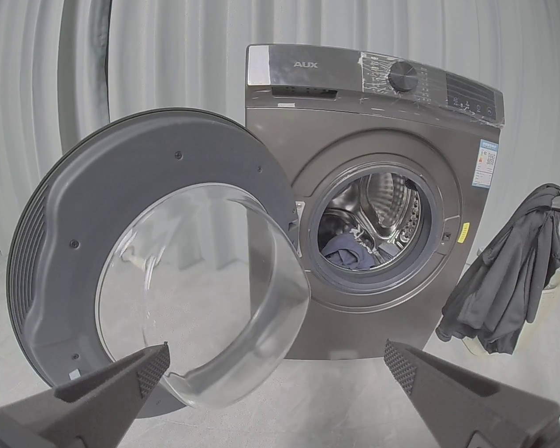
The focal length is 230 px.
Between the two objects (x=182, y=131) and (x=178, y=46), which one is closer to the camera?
(x=182, y=131)

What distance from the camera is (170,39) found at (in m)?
0.751

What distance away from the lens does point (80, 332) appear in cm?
16.2

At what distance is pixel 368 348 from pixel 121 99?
1386 millimetres

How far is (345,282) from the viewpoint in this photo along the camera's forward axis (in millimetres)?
566

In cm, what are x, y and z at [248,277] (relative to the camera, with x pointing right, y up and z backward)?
(-5.3, -9.0, -37.8)

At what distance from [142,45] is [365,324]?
1.368m

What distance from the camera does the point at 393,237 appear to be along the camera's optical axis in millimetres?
827

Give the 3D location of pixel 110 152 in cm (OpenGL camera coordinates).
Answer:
(-14.5, 6.2, -16.4)

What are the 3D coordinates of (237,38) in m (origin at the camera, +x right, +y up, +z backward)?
(-0.168, 0.754, -0.766)

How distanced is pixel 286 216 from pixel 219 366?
0.950ft

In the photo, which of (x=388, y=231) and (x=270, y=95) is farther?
(x=388, y=231)

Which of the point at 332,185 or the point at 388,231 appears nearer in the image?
the point at 332,185

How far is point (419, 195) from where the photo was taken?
19.94 inches

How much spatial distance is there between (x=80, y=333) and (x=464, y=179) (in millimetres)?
723

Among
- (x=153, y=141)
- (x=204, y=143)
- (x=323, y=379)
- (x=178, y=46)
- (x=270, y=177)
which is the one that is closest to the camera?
(x=153, y=141)

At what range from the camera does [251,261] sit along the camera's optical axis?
0.370m

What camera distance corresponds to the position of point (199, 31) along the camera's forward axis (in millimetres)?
737

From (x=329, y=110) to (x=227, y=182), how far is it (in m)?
0.259

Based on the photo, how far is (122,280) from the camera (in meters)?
0.194

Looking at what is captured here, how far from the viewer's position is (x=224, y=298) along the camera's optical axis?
0.343 metres

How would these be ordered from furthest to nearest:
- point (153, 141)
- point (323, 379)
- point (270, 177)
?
1. point (323, 379)
2. point (270, 177)
3. point (153, 141)

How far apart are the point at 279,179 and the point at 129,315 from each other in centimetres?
28.7
